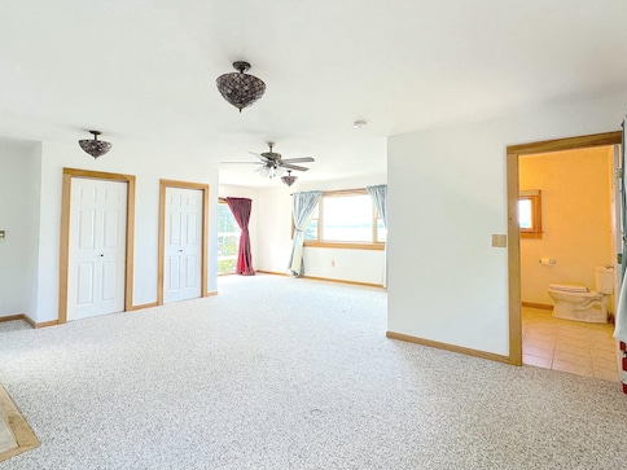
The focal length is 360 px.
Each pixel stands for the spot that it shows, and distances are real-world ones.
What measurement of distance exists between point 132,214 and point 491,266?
4.55 metres

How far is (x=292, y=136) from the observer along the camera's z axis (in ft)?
13.3

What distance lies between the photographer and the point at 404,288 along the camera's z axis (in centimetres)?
384

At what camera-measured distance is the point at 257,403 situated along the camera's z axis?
99.4 inches

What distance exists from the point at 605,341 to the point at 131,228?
5918mm

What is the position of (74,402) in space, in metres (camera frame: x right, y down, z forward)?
(-1.64, 1.14, 2.53)

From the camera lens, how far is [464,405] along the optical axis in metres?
2.49

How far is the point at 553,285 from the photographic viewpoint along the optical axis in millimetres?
5049

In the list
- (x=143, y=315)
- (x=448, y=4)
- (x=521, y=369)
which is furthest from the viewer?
(x=143, y=315)

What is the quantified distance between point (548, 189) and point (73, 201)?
6650mm

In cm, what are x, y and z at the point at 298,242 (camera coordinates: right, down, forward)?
(-34, 15, 833)

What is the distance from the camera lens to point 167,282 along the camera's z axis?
5.54 m

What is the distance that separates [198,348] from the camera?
11.9 ft

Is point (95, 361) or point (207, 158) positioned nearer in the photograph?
point (95, 361)

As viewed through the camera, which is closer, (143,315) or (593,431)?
(593,431)

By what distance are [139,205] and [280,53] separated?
3843mm

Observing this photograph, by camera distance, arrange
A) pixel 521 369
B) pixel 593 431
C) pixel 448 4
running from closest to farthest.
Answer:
pixel 448 4 < pixel 593 431 < pixel 521 369

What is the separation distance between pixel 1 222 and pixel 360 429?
5.00 meters

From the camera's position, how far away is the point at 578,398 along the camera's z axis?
261 centimetres

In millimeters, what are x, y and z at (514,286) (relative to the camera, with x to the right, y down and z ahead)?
(1784, 448, 3226)

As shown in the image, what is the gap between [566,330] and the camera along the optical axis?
4.36 m

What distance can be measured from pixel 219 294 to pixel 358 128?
395 cm

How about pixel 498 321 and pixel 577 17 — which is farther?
pixel 498 321
